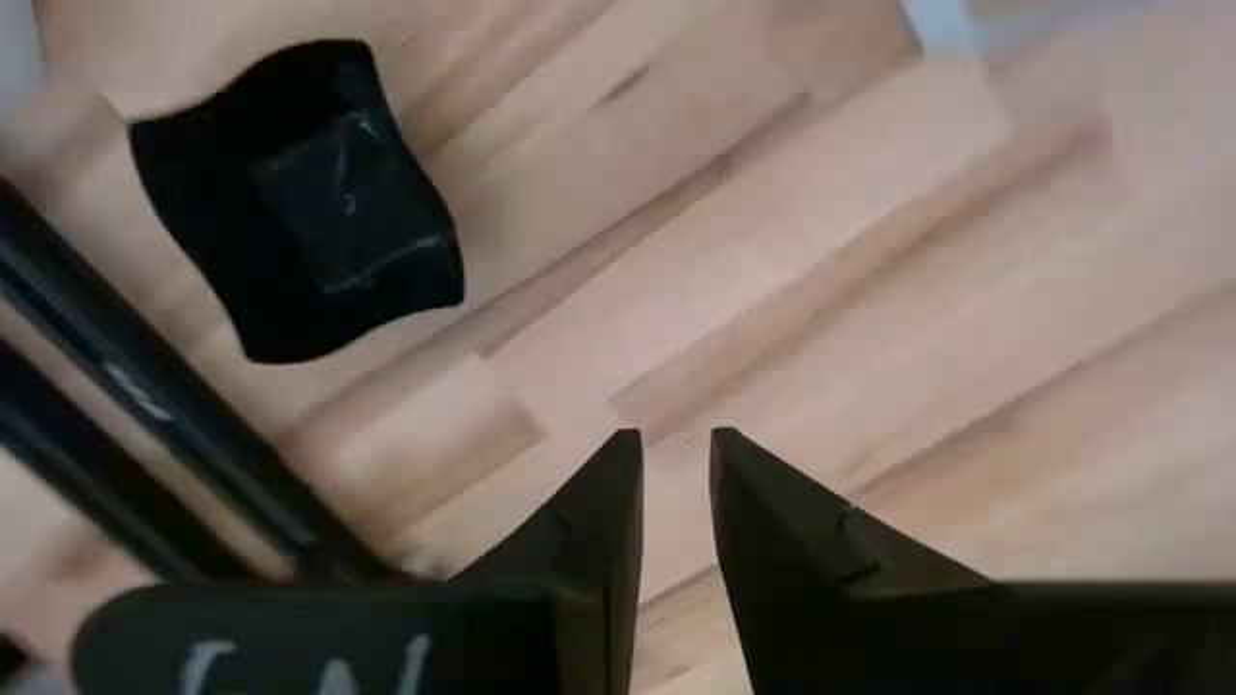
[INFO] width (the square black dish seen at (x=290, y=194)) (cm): 8
